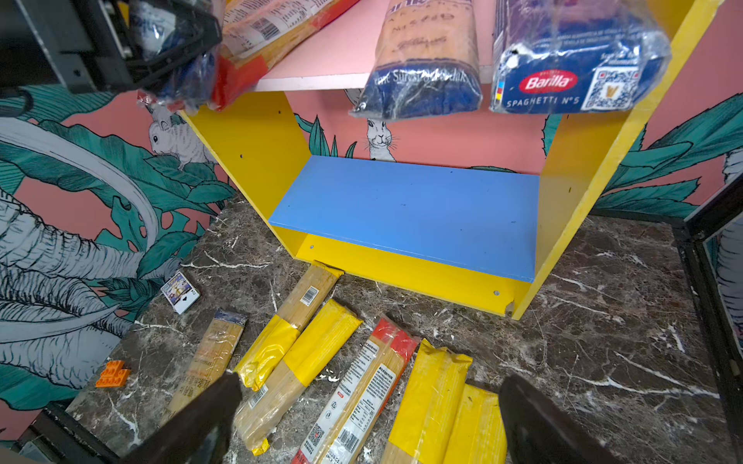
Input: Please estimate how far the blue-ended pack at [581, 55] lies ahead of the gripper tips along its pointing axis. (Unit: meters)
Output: 0.088 m.
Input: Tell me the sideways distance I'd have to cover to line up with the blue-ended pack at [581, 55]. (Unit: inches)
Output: Right 4.0 in.
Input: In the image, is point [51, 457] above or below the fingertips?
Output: Below.
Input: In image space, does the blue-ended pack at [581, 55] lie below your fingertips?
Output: No.
